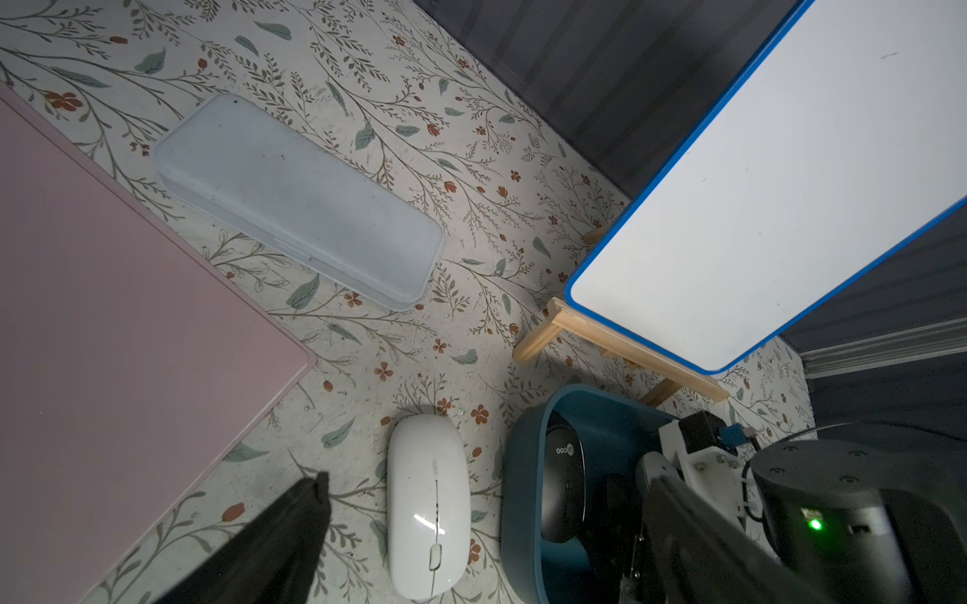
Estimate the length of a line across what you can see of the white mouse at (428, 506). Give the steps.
Real size ≈ 5.7 cm
Edge pixels: (387, 507), (469, 506)
Apparent size = √((469 − 387)² + (507 − 506)²) = 82 px
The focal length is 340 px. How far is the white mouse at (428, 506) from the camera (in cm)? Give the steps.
Distance from the camera = focal length × real size ÷ apparent size = 340 × 5.7 ÷ 82 = 23.6 cm
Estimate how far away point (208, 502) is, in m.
0.200
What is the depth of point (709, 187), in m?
0.233
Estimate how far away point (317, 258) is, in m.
0.258
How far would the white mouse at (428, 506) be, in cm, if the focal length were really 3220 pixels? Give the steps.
Distance from the camera = focal length × real size ÷ apparent size = 3220 × 5.7 ÷ 82 = 223.8 cm
